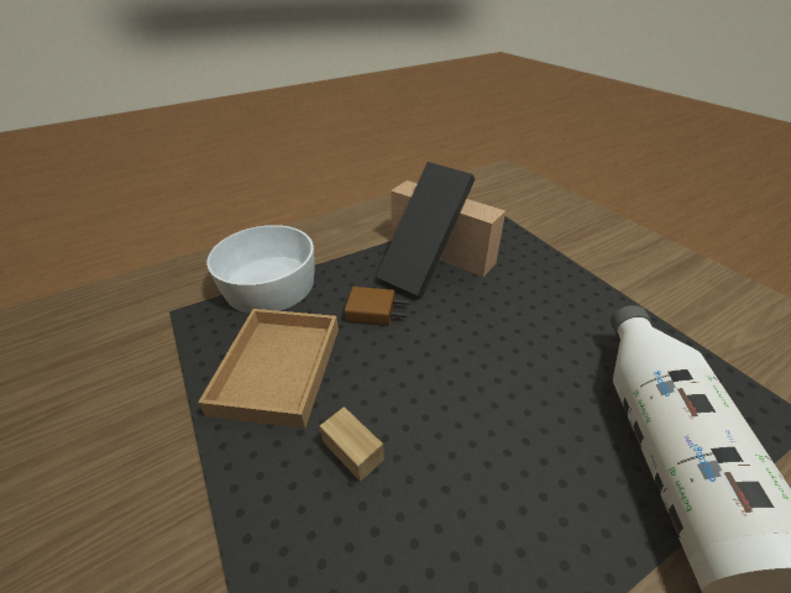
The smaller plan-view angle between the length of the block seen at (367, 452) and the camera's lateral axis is 45 degrees.
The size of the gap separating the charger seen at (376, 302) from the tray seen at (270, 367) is 0.012m.
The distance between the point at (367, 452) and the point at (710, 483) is 0.205m.
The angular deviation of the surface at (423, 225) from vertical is 45 degrees.
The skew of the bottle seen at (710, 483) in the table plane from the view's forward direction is 4 degrees.
